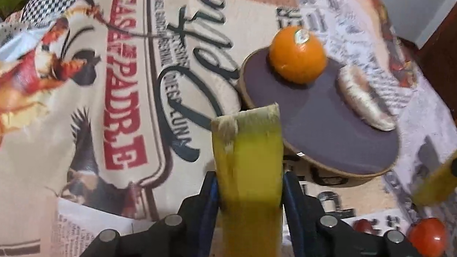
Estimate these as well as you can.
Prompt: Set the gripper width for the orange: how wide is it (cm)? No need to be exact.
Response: 6

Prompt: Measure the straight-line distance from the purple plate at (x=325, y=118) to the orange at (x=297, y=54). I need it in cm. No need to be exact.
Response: 7

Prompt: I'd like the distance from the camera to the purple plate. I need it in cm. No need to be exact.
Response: 23

